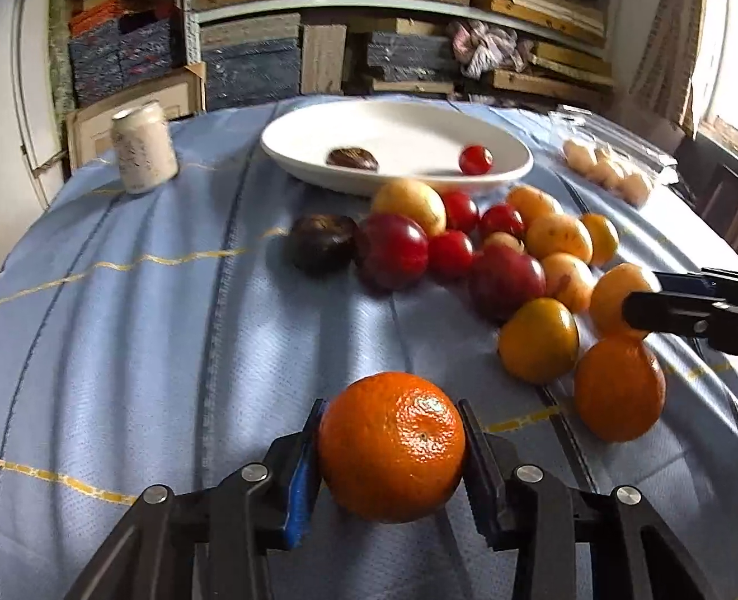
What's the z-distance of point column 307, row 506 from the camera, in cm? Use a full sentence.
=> Looking through the camera, point column 307, row 506 is about 7.6 centimeters away.
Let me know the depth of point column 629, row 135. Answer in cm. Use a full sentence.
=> Point column 629, row 135 is at a depth of 32.9 centimeters.
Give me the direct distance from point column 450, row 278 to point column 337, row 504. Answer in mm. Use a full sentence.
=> The actual distance between point column 450, row 278 and point column 337, row 504 is close to 134 millimeters.
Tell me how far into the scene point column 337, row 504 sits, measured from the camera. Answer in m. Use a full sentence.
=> The camera is separated from point column 337, row 504 by 0.108 meters.
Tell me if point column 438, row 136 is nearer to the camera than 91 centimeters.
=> yes
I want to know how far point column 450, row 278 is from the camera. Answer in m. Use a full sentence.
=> The range from the camera to point column 450, row 278 is 0.193 meters.
